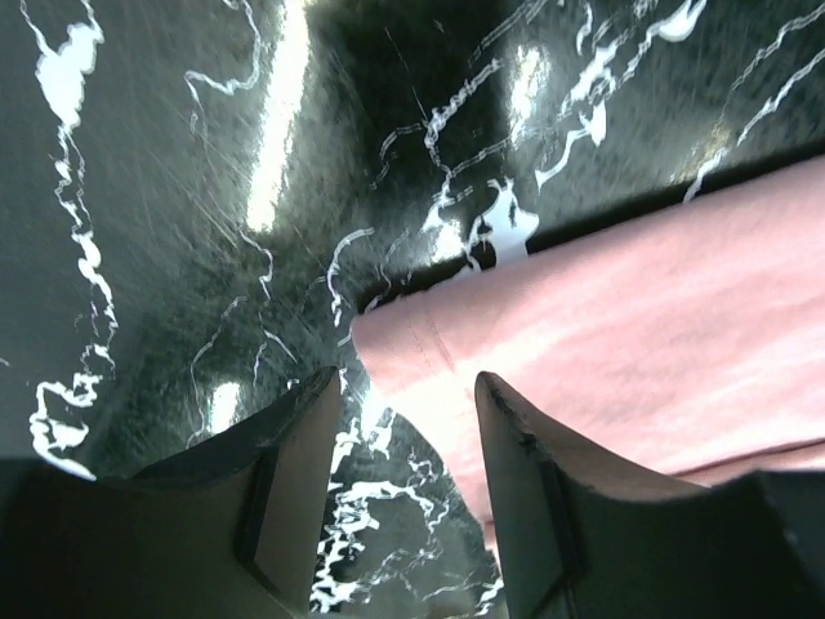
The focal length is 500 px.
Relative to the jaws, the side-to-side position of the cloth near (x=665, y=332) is 88 millimeters to the right.
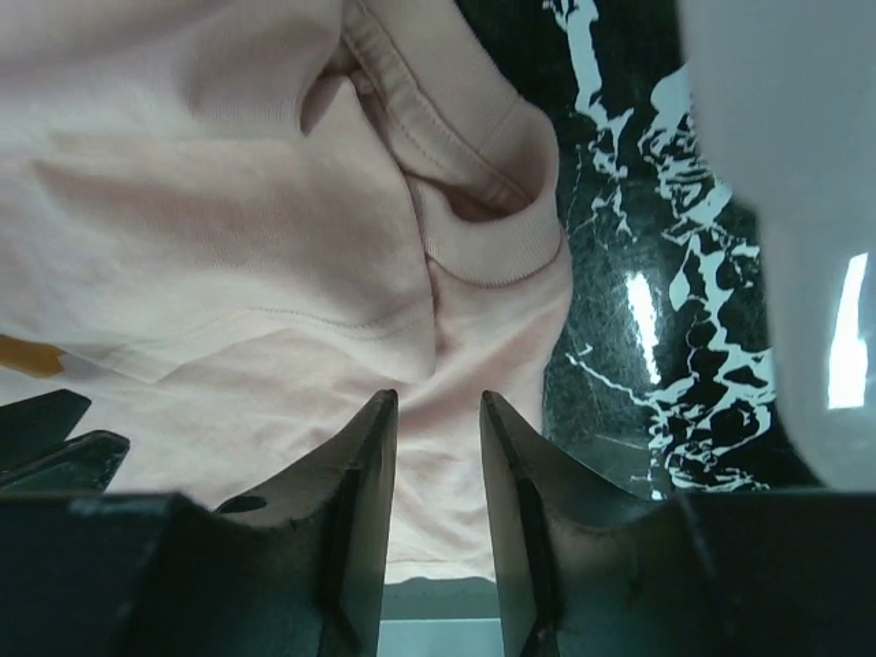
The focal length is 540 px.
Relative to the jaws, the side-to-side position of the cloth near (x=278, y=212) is 44 millimeters to the left.
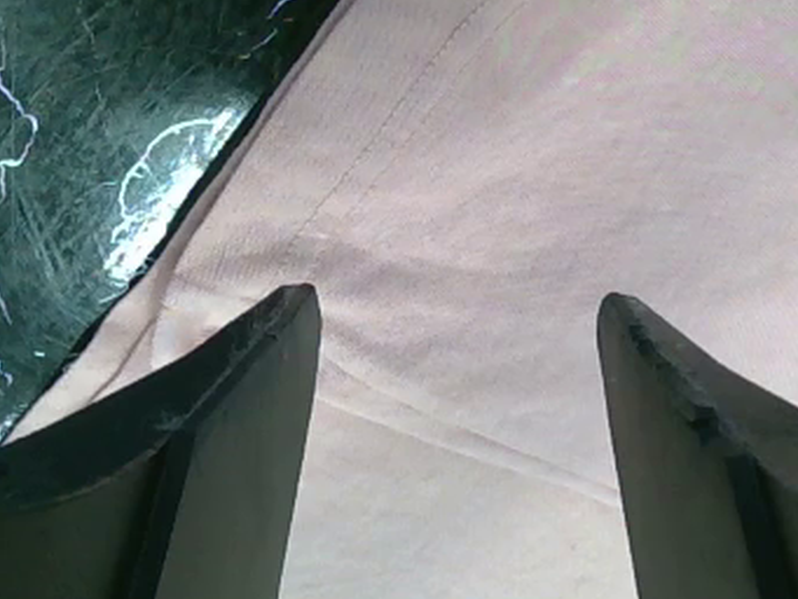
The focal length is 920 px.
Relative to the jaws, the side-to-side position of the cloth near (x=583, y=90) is 25 millimeters to the right.
